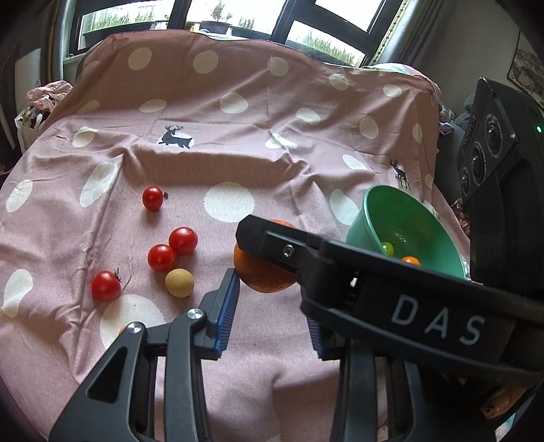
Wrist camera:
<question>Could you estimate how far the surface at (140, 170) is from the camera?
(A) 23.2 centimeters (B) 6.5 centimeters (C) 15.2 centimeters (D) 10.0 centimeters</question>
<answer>A</answer>
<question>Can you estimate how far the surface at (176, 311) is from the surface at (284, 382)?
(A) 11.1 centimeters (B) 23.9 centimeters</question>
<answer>A</answer>
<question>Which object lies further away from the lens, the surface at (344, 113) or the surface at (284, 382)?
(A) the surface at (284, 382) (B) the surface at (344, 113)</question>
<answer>B</answer>
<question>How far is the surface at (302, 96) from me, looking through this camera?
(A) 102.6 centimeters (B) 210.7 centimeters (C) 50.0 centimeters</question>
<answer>C</answer>
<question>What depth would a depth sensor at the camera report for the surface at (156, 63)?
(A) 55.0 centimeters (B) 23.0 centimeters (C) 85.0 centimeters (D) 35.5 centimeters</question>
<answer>D</answer>
